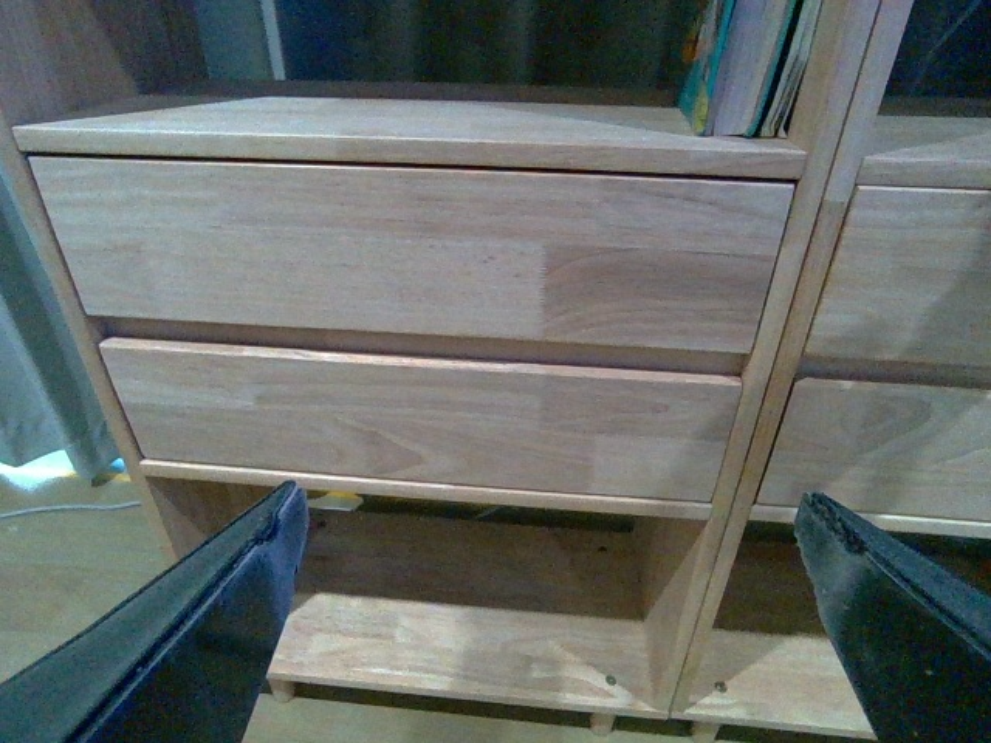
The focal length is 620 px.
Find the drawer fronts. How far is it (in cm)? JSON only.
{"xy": [404, 256], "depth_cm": 45.5}
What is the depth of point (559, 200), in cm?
42.2
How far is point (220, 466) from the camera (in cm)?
59.2
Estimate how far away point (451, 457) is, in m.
0.554
